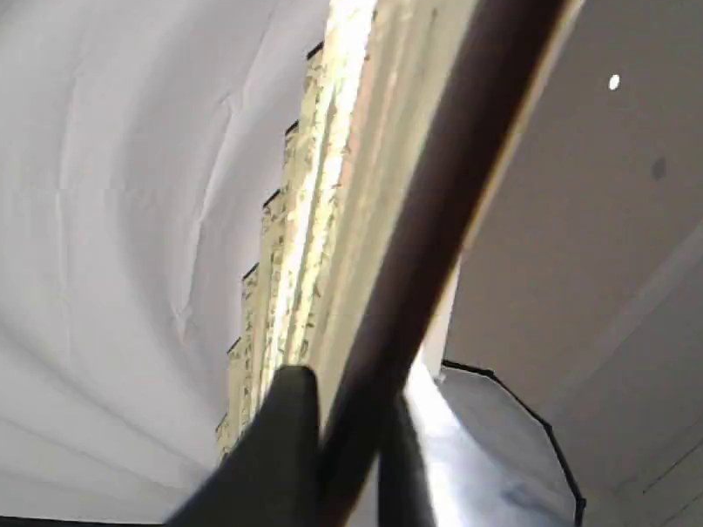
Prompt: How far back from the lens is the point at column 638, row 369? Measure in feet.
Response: Maybe 13.1 ft.

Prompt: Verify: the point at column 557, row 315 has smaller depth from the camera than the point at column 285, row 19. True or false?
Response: false

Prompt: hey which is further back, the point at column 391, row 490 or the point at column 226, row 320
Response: Looks like the point at column 226, row 320.

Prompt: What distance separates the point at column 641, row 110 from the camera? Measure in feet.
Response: Maybe 9.8 ft.

